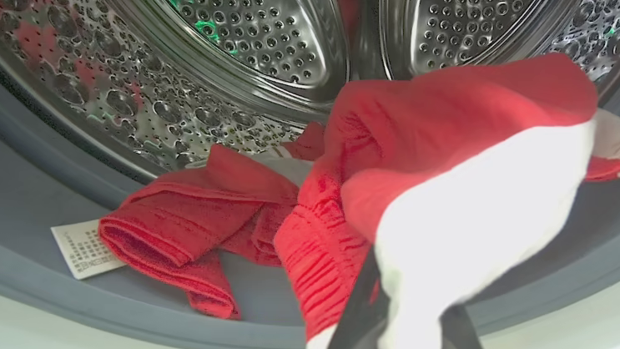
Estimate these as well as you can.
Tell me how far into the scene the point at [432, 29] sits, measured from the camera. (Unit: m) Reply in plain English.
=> The estimated depth of the point at [432, 29] from the camera is 0.431 m.
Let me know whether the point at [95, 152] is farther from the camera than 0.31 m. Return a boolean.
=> False
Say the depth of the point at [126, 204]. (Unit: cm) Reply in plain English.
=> The depth of the point at [126, 204] is 17.8 cm.
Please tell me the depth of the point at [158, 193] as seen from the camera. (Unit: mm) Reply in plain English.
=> From the lens, the point at [158, 193] is about 186 mm away.
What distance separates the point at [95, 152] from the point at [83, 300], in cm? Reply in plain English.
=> The straight-line distance between the point at [95, 152] and the point at [83, 300] is 7.4 cm.
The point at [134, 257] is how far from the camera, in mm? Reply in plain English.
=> The point at [134, 257] is at a depth of 165 mm.
